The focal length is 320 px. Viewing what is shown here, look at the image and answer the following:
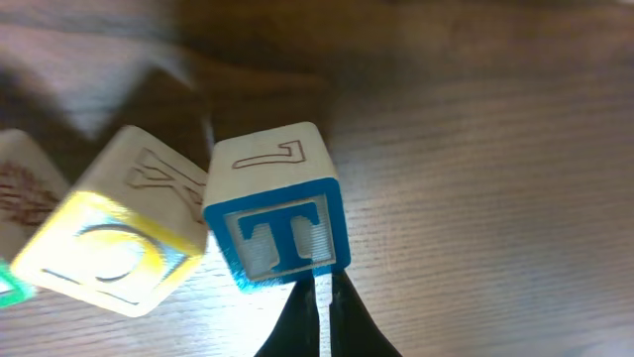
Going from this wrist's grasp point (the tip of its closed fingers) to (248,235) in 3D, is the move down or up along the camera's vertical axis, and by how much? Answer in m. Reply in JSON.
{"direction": "up", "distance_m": 0.021}

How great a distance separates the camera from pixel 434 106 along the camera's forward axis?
9.9 cm

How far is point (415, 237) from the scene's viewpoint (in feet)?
0.42

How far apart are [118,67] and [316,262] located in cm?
6.9

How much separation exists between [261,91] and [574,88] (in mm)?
102

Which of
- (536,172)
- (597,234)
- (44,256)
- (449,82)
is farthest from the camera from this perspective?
(597,234)

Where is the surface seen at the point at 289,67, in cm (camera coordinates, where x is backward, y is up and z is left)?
(-8.6, 2.9, 0.7)

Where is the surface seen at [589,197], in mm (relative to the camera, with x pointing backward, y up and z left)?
(-134, -9, -116)

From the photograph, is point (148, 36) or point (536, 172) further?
point (536, 172)

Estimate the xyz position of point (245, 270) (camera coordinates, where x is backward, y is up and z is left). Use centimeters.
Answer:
(-7.8, -2.3, 1.7)

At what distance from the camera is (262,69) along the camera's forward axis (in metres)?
0.09

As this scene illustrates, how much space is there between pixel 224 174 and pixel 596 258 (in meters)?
0.19

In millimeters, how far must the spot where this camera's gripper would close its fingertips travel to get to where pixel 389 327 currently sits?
85

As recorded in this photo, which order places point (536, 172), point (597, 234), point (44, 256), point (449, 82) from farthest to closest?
point (597, 234) > point (536, 172) > point (449, 82) > point (44, 256)

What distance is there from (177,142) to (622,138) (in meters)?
0.16

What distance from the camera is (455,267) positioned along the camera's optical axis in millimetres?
143

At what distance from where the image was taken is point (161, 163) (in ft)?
0.28

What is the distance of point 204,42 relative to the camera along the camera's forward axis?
79mm

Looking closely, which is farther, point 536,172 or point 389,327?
point 389,327

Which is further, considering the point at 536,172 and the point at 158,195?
the point at 536,172

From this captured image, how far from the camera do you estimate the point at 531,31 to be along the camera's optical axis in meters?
0.09

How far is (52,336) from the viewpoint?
0.405 ft

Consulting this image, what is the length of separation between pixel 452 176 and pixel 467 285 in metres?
0.07

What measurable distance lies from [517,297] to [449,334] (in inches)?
1.58

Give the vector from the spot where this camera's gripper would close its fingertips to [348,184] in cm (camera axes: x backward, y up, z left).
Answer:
(-1.5, 3.2, -1.2)

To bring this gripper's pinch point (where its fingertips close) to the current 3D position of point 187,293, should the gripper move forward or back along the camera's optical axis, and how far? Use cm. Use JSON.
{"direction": "forward", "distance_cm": 2.9}

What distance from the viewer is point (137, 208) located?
0.07 m
